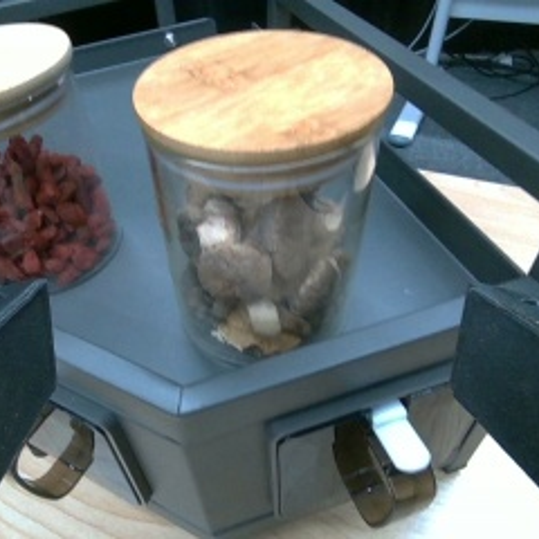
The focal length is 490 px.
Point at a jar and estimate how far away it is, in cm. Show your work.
Location: (261, 102)
Endpoints: (160, 214), (373, 168)
Size in pixels = √((373 − 160)² + (214 − 168)²) = 218 px
Actual size ≈ 5.8 cm
Depth = focal length × actual size ÷ size in pixels = 490 × 5.8 ÷ 218 = 13.0 cm
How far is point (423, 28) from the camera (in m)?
1.683
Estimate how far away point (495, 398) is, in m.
0.082
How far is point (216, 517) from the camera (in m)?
0.202
